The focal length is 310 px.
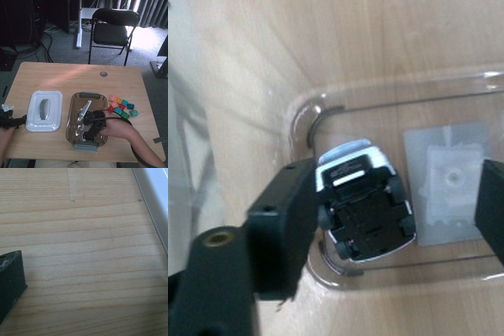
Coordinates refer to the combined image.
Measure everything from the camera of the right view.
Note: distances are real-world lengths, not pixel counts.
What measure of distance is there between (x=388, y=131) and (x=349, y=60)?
0.050 meters

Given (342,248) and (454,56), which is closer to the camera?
(342,248)

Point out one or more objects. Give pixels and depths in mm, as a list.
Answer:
- toy car (366, 210): 144 mm
- white block (452, 185): 178 mm

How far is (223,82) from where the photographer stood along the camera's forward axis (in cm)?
19.9

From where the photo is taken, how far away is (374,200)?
14.1 centimetres

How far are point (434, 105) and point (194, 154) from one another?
6.04 inches

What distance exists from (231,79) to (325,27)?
0.221 feet

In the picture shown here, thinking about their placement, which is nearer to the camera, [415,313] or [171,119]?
[415,313]

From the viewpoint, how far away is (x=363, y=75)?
188 millimetres

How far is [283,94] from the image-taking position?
0.194 m

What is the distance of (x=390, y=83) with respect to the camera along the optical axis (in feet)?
0.610

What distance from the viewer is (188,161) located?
20.1cm

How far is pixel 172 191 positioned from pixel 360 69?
0.140 meters

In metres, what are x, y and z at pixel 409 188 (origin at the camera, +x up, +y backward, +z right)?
(-0.012, -0.182, 0.045)

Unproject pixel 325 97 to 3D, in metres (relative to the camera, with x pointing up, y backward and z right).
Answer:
(0.044, -0.191, -0.006)

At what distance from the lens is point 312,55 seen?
19.3 cm

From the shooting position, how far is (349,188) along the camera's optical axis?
0.444ft

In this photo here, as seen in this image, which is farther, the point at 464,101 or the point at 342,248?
the point at 464,101
